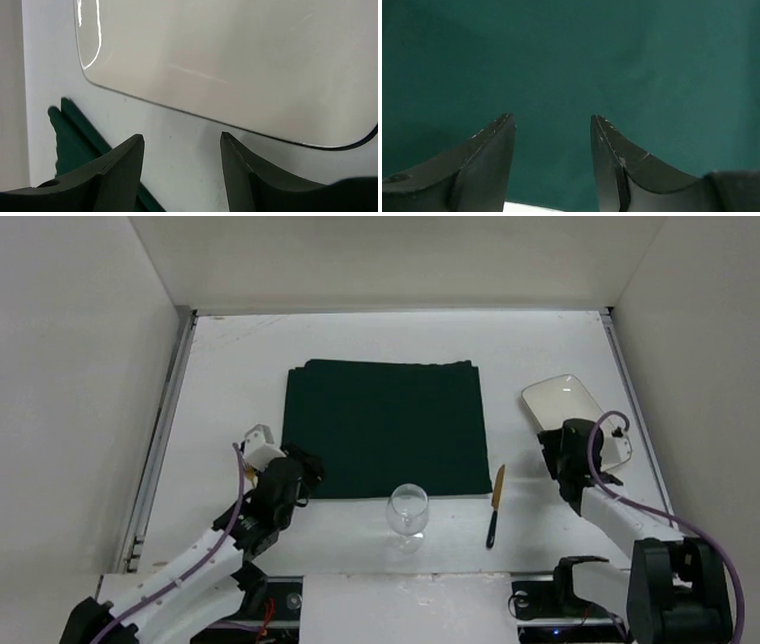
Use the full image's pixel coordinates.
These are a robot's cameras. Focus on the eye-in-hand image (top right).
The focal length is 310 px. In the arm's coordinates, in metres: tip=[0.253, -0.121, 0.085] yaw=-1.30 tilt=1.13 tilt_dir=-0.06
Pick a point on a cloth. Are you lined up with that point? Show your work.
Cloth: pixel (567, 27)
Spot straight below the gripper: (500, 124)
Error right in the image ≈ 0.056 m
Error up in the image ≈ 0.077 m
Image right, in the arm's axes = (cos(yaw), sin(yaw)) = (cos(-1.30), sin(-1.30)) = (0.267, -0.964)
Image up, in the arm's axes = (-sin(yaw), cos(yaw)) = (0.964, 0.267)
Move = error right * image right + error up * image up = 0.056 * (0.267, -0.964) + 0.077 * (0.964, 0.267) = (0.089, -0.033) m
Target = tip + move = (0.253, -0.121) + (0.089, -0.033) = (0.342, -0.154) m
Distance to move = sqrt(0.089^2 + (-0.033)^2) = 0.095 m
Lined up (within 0.02 m)? 0.095 >= 0.02, so no
